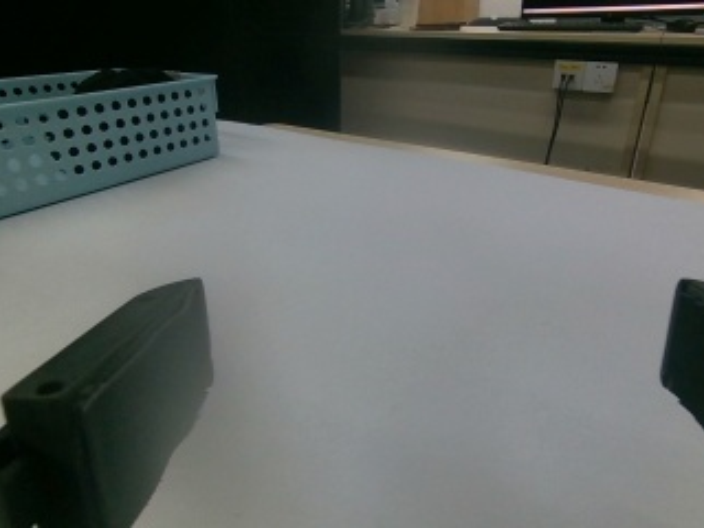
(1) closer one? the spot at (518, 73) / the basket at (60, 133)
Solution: Of the two, the spot at (518, 73) and the basket at (60, 133), the one nearest the camera is the basket at (60, 133).
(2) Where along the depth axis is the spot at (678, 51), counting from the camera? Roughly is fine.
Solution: From the lens, the spot at (678, 51) is about 117 cm away.
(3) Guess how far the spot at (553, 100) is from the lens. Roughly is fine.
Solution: The picture puts the spot at (553, 100) at a depth of 138 cm.
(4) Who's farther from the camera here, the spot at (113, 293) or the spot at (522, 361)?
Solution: Of the spot at (113, 293) and the spot at (522, 361), the more remote from the camera is the spot at (113, 293).
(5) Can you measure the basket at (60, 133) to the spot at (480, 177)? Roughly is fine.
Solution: Measured in 3D, the distance from the basket at (60, 133) to the spot at (480, 177) is 36 cm.
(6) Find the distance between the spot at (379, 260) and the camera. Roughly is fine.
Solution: The spot at (379, 260) sits 31 cm from the camera.
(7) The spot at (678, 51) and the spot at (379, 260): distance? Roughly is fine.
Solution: From the spot at (678, 51) to the spot at (379, 260) it is 132 cm.
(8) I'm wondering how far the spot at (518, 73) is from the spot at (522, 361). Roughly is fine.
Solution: A string stretched from the spot at (522, 361) to the spot at (518, 73) would measure 141 cm.
